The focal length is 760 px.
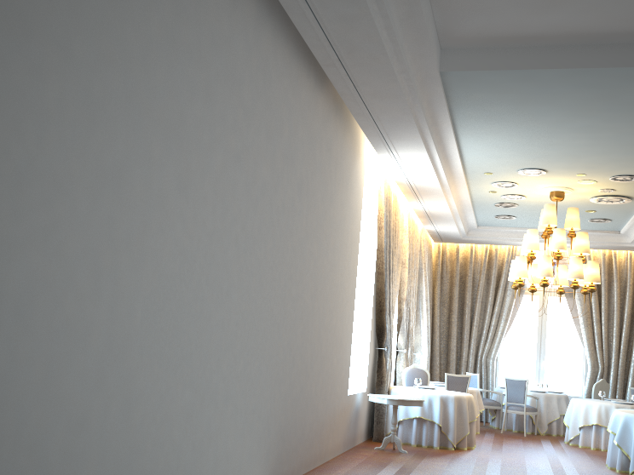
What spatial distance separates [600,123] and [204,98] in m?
5.79

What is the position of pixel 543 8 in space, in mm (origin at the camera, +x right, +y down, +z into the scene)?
(2009, -2041, 6898)

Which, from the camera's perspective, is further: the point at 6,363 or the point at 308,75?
the point at 308,75

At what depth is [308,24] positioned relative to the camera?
6.37 m

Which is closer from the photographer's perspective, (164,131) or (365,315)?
(164,131)

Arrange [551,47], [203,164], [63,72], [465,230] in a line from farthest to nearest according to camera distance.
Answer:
[465,230], [551,47], [203,164], [63,72]

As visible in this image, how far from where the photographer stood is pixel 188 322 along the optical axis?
16.6ft

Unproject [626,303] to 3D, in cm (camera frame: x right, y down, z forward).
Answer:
(676, 145, 1682)

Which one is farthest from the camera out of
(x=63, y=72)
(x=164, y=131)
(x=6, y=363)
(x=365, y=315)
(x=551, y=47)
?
(x=365, y=315)

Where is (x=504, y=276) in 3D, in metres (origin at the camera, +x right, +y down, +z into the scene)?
(4.30, 0.89, 17.54)

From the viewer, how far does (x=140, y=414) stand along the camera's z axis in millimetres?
4431

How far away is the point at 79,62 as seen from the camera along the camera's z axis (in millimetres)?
3685

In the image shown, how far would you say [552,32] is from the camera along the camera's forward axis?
24.2 feet

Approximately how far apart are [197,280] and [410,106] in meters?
4.08

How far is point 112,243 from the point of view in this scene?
4054mm

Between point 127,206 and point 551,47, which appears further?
point 551,47

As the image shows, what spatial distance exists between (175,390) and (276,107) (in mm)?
2871

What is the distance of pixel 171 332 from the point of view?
4810mm

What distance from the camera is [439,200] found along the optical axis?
13154 mm

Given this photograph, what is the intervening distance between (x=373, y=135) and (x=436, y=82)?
5.08ft

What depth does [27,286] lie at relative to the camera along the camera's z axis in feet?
11.0

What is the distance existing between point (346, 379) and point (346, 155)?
2991 mm

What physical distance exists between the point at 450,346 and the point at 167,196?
45.1ft
